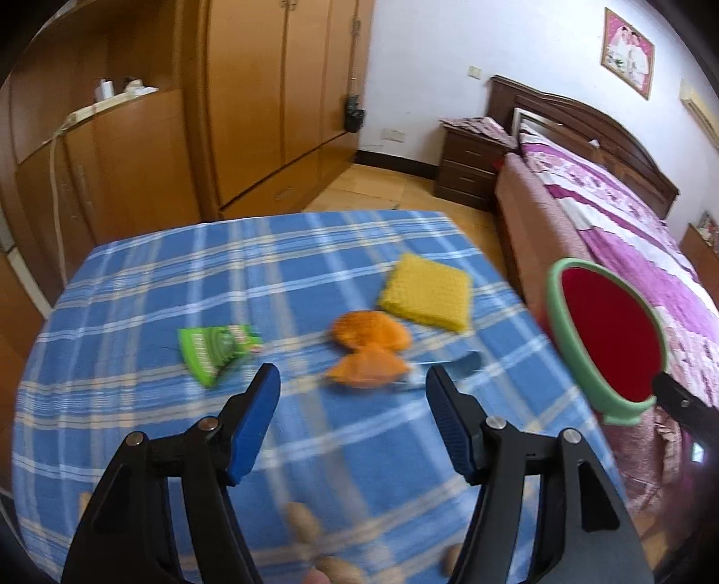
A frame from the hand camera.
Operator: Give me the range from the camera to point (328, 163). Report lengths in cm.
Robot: 151.1
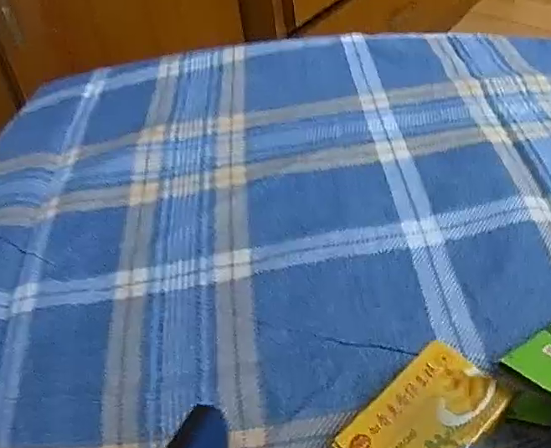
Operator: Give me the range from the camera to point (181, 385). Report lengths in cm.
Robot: 14.8
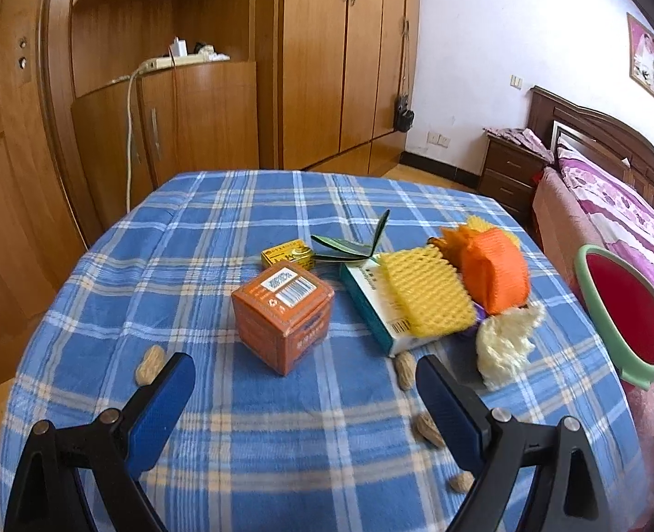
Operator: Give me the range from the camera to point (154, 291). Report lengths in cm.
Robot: 21.1
